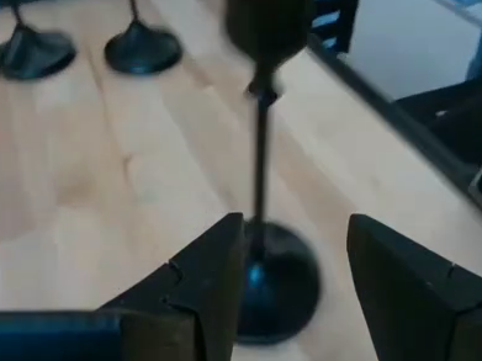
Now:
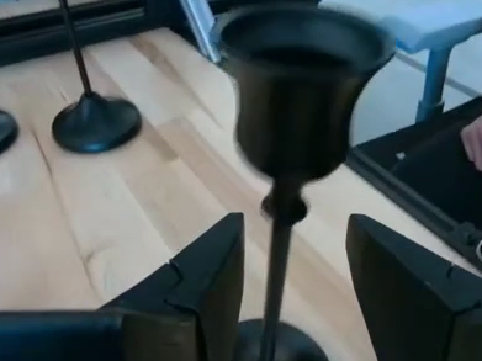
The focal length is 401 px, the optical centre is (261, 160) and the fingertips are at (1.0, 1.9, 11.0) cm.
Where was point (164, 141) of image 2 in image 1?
[201, 69]
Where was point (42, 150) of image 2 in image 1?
[95, 69]
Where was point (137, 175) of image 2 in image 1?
[174, 96]
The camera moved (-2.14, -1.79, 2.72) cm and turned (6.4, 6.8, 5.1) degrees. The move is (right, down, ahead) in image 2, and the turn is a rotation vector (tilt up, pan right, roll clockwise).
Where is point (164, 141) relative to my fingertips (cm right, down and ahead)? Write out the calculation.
In image 1: (201, 69)
Lens distortion: small
Corrected for the turn = (201, 69) rotated by (-6.4, -6.8, -5.1) degrees = (147, 121)
Parallax in y = 121 − 141 = -20 px
Pixels from centre = 121 − 160 = -39 px
Depth = (focal length × move down − pixels from centre × move ahead) / parallax = (401 × (-1.79) − (-39) × 2.72) / (-20) = (-717.79 − (-106.08)) / (-20) = -611.71 / (-20) = 30.6 cm
Right of the camera = (x − centre x) × depth / focal length = (164 − 261) × 30.6 / 401 = -7.4 cm
Down from the camera = (y − centre y) × depth / focal length = (141 − 160) × 30.6 / 401 = -1.4 cm
From the fingertips = (right, down, depth) − fingertips = (-7.4, -1.4, 30.6) − (1.0, 1.9, 11.0) = (-8.4, -3.3, 19.6) cm
Would closing now pinch that exact spot? no
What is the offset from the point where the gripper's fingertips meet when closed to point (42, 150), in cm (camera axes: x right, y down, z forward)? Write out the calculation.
In image 1: (95, 69)
Lens distortion: small
Corrected for the turn = (95, 69) rotated by (-6.4, -6.8, -5.1) degrees = (34, 129)
Parallax in y = 129 − 150 = -21 px
Pixels from centre = 129 − 160 = -31 px
Depth = (focal length × move down − pixels from centre × move ahead) / parallax = (401 × (-1.79) − (-31) × 2.72) / (-21) = (-717.79 − (-84.32)) / (-21) = -633.47 / (-21) = 30.2 cm
Right of the camera = (x − centre x) × depth / focal length = (42 − 261) × 30.2 / 401 = -16.5 cm
Down from the camera = (y − centre y) × depth / focal length = (150 − 160) × 30.2 / 401 = -0.8 cm
From the fingertips = (right, down, depth) − fingertips = (-16.5, -0.8, 30.2) − (1.0, 1.9, 11.0) = (-17.5, -2.7, 19.2) cm
Would closing now pinch that exact spot? no
